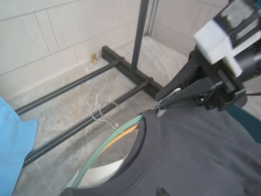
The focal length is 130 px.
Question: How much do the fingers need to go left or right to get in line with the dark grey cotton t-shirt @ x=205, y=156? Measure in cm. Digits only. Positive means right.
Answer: 14.7

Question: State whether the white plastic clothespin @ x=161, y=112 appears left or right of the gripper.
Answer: right

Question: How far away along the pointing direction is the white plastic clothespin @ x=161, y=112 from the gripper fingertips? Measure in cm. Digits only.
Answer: 17.2

